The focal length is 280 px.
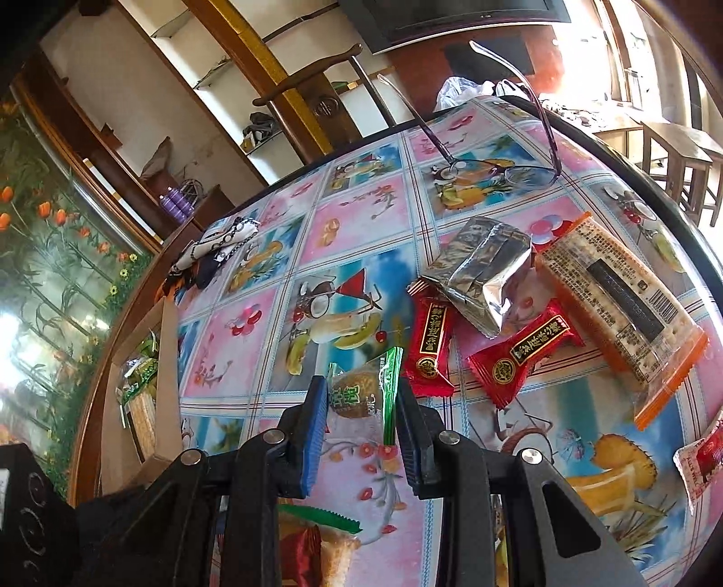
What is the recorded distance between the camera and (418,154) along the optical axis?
34.1 cm

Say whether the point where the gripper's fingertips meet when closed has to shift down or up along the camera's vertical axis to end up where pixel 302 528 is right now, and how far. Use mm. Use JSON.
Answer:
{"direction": "down", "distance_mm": 85}

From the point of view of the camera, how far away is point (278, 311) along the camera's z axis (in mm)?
269

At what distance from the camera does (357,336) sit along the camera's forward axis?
20.4 centimetres

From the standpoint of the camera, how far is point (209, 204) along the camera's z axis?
140.8 centimetres

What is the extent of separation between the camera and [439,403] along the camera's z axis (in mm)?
147

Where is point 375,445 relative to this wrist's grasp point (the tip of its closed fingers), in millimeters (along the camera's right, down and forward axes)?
(10, 42, 20)

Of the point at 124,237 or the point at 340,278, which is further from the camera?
the point at 124,237

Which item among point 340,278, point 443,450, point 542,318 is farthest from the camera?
point 340,278

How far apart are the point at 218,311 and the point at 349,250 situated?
0.201 metres

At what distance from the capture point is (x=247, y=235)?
0.429 meters

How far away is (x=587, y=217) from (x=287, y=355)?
0.256m

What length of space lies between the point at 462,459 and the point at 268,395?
0.176 metres

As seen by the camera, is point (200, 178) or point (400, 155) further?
point (200, 178)

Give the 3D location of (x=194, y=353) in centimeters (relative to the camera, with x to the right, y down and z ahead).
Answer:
(-21.2, 5.4, 31.5)

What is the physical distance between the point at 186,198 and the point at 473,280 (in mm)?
1675

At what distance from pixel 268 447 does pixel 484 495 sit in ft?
0.204

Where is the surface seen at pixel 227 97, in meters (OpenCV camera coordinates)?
(-0.696, -1.151, 1.033)

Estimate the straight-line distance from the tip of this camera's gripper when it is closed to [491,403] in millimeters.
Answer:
73

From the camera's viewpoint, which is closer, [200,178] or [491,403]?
[491,403]

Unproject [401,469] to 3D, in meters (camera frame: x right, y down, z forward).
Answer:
(0.025, 0.087, 0.134)

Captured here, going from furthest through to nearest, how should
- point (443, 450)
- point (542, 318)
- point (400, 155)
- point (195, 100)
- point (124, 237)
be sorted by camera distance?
point (124, 237), point (195, 100), point (400, 155), point (542, 318), point (443, 450)

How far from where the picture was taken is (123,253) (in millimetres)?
1020

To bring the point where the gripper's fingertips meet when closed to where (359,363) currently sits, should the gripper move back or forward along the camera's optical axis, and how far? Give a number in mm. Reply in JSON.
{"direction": "forward", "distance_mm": 61}

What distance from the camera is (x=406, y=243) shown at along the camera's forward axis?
239mm

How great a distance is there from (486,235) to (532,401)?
11.1cm

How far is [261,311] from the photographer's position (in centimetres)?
28.5
